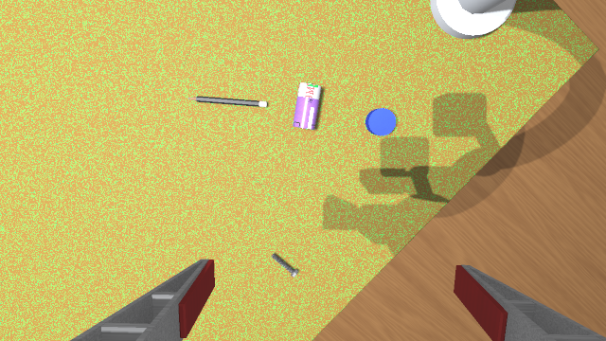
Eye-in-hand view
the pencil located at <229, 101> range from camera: 392 millimetres
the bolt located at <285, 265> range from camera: 423 millimetres
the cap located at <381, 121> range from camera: 383 millimetres
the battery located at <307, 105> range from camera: 374 millimetres
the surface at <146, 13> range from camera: 383 millimetres
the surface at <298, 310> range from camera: 440 millimetres
